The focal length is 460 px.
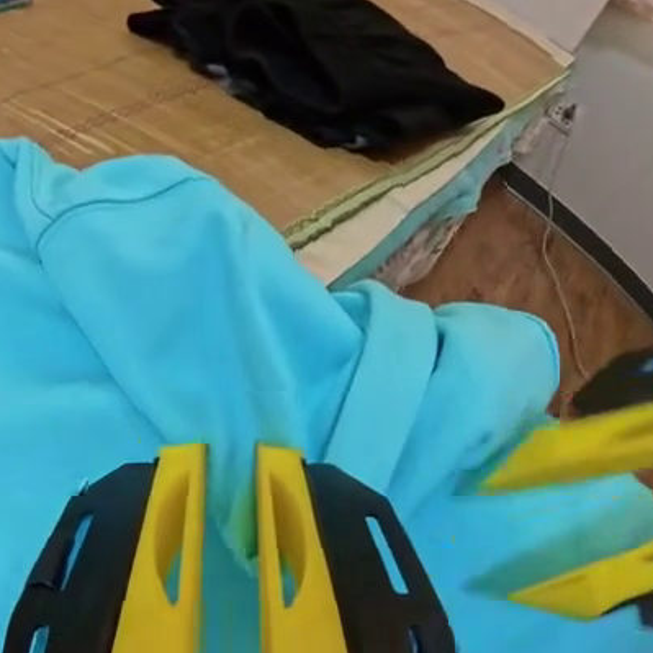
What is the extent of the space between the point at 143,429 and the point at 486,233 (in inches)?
64.05

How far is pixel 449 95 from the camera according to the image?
1.606 feet

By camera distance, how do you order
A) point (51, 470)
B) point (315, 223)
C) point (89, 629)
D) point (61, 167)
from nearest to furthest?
point (89, 629) < point (51, 470) < point (61, 167) < point (315, 223)

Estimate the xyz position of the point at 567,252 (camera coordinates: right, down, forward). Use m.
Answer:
(0.968, -0.337, 1.785)

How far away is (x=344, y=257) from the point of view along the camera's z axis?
0.348 meters

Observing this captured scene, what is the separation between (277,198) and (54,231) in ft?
0.602

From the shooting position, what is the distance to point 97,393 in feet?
0.626

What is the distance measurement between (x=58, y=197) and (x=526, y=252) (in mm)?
1689

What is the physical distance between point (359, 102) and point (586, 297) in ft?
5.232

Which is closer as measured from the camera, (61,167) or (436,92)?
(61,167)

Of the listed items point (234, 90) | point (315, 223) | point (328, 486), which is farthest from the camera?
point (234, 90)

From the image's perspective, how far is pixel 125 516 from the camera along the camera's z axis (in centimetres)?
8.3

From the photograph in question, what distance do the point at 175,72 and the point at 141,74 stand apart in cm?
3.6

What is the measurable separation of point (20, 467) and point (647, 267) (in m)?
2.138

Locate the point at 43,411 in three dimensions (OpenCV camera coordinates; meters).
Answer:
(-0.126, 0.033, 0.179)

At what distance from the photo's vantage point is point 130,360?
0.190 metres

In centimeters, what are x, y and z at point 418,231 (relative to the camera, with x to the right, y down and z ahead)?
(9.4, -9.9, 48.0)

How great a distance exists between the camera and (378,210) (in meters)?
0.403

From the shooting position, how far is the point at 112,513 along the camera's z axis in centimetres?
8.3

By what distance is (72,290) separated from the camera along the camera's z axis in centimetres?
20.1

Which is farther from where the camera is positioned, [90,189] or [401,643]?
[90,189]

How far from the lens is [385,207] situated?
0.411m
